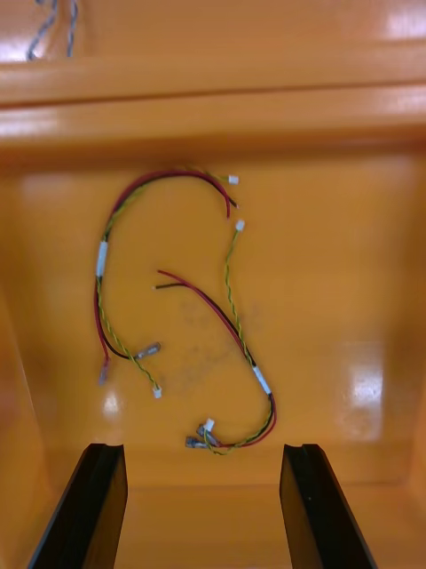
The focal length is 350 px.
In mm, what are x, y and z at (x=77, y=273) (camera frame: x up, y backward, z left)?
(7, -235, 86)

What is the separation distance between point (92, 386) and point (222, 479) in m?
0.135

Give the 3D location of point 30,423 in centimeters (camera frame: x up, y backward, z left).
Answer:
(-10.9, -27.3, 13.7)

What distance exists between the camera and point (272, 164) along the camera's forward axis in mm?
211

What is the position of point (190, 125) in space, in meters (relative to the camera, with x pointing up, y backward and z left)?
(0.066, -0.147, 0.006)

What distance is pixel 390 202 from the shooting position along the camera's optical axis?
0.715 feet

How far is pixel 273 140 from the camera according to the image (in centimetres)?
18.1

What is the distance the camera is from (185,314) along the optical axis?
24.4 centimetres

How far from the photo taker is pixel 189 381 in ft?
0.858

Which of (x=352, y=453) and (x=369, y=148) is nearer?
(x=369, y=148)

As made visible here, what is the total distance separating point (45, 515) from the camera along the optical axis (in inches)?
11.20

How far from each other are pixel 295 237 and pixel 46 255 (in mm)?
164

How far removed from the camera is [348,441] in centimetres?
27.9

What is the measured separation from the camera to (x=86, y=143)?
152mm

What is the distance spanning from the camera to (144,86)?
0.466 ft

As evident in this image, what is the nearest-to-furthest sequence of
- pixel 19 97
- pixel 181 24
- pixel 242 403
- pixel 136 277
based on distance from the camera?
pixel 19 97, pixel 181 24, pixel 136 277, pixel 242 403

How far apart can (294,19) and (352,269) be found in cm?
14.9

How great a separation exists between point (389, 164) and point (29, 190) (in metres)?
0.222

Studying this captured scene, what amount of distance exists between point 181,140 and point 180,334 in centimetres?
13.6

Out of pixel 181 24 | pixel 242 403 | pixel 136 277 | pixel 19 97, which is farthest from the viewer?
pixel 242 403

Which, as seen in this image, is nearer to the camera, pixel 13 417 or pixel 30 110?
pixel 30 110

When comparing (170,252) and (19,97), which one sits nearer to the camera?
(19,97)

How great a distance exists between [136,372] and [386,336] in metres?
0.183
